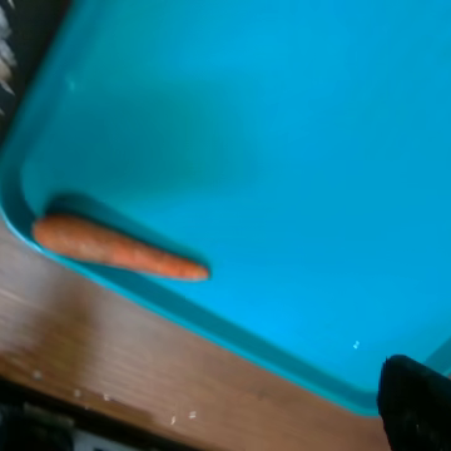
Operator: How far does the camera sit from the carrot located at (67, 233)?
[1] 52.4 cm
[2] 26.1 cm
Robot: 2
Operator: gripper to the carrot located at (67, 233): go left or go right?
[1] left
[2] right
Robot: 1
